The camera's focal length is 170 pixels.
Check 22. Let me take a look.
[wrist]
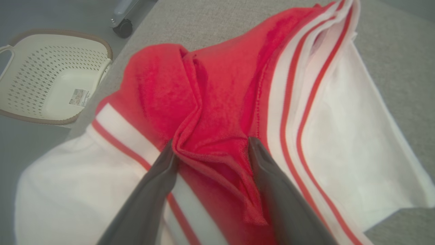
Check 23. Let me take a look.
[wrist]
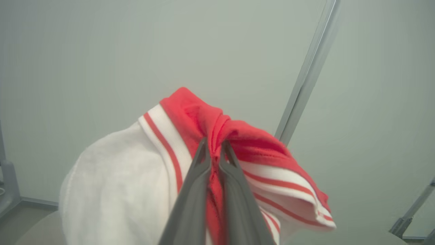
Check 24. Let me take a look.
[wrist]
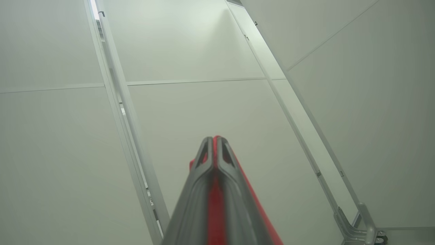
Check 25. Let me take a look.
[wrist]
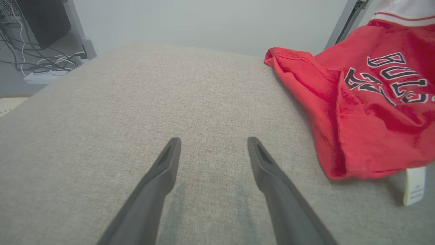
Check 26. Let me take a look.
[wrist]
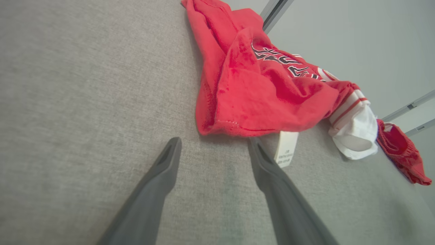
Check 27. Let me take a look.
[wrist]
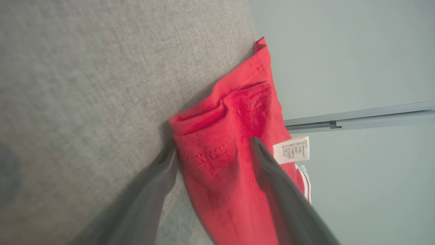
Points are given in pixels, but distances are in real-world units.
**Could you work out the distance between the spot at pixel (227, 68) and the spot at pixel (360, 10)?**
Around 499 mm.

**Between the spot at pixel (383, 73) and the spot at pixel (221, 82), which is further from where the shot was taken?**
The spot at pixel (383, 73).

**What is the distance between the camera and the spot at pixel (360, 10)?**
Around 402 mm.

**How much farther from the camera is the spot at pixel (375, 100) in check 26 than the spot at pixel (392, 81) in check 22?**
710 mm.

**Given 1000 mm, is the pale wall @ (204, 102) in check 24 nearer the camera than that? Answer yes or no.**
Yes.

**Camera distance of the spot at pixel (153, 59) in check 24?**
Around 717 mm.

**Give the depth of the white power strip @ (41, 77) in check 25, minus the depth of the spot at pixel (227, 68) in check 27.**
697 mm.

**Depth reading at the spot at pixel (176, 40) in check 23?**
Around 474 mm.

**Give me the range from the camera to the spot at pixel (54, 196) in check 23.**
Around 566 mm.

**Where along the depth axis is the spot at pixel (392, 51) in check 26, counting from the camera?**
Around 654 mm.

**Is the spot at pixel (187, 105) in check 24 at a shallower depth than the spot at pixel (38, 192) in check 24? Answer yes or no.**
No.

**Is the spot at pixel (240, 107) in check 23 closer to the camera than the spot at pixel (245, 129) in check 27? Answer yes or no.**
No.

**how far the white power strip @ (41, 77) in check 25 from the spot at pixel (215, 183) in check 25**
Around 1191 mm.

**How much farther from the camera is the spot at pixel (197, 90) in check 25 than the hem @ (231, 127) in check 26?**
126 mm.

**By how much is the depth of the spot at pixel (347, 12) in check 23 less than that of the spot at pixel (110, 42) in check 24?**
126 mm.

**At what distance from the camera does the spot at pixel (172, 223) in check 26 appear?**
Around 87 mm.

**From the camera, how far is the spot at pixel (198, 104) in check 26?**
Around 129 mm.

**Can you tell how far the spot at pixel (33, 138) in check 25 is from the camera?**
Around 158 mm.

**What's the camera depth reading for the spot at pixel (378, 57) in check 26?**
Around 674 mm.

